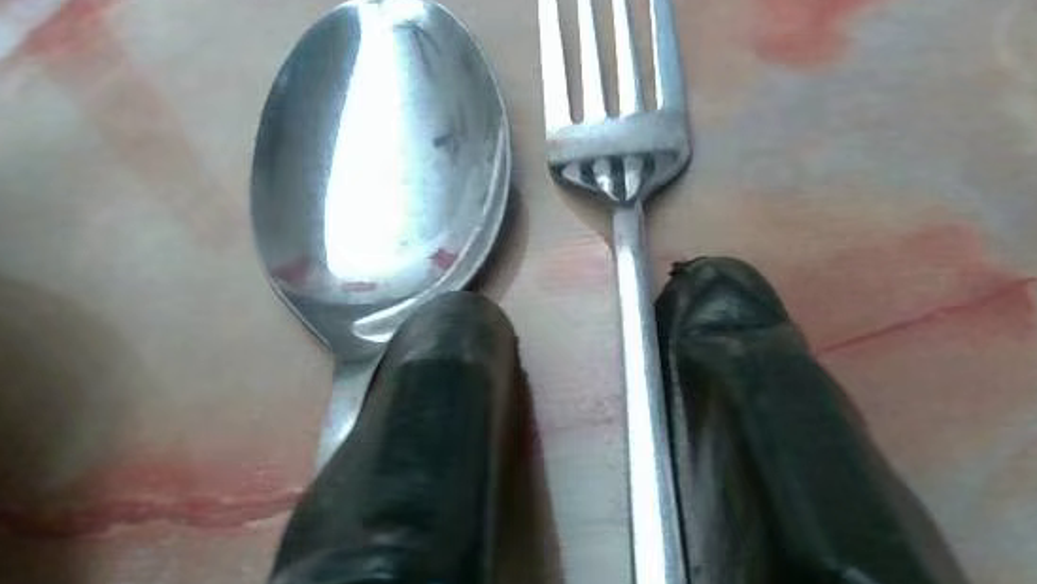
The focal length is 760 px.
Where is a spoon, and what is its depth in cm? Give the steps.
Pixel: (384, 154)
Endpoints: (258, 252), (510, 178)
Span in pixels = √((510 - 258)² + (252 - 178)²) = 263 px
True span ≈ 3.9 cm
Distance from the camera = focal length × true span / span in pixels = 760 × 3.9 / 263 = 11.3 cm
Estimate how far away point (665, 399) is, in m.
0.106
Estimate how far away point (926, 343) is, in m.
0.102
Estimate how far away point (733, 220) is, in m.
0.116
